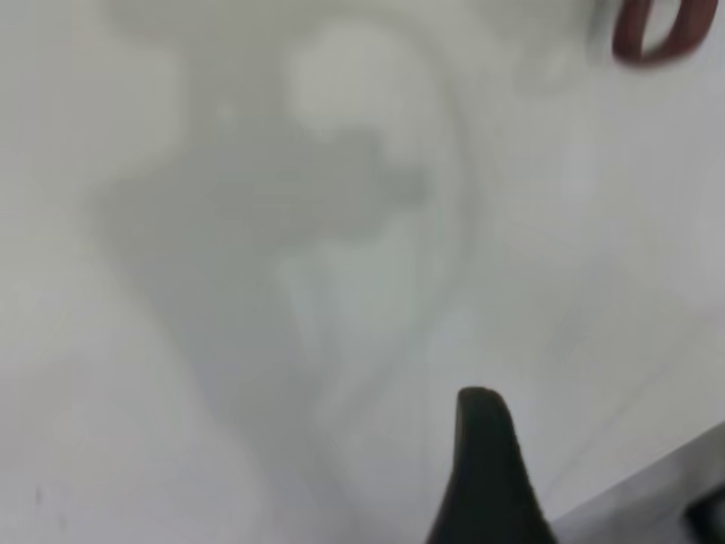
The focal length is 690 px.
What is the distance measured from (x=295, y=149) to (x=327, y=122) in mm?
22

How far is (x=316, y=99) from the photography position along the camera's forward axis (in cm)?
36.0

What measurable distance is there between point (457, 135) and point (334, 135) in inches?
2.60

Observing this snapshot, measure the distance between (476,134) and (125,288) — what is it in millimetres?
208

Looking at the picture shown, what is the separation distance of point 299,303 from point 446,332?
0.294 ft

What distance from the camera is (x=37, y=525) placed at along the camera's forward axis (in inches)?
16.54

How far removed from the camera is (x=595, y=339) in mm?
426

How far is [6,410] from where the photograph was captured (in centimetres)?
39.5

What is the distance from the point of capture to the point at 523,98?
0.373 metres

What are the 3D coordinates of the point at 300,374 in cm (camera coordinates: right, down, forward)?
(-4.1, 5.6, 41.0)

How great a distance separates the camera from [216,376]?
15.88 inches

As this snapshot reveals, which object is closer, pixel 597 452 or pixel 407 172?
pixel 407 172

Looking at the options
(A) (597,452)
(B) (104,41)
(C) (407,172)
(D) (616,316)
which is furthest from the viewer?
(A) (597,452)

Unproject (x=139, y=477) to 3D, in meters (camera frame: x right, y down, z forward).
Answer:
(-0.138, 0.118, 0.418)

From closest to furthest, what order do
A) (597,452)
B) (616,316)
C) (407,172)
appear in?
(407,172), (616,316), (597,452)

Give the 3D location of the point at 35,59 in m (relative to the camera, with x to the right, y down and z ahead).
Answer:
(-0.161, -0.106, 0.337)

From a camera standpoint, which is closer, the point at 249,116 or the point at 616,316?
the point at 249,116

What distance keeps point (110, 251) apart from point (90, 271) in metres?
0.016

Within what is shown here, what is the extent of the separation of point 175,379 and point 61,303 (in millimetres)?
74

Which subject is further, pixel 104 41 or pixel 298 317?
pixel 298 317

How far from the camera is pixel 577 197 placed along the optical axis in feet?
1.296

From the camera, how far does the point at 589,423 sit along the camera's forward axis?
0.444 m

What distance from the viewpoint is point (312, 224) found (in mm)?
381
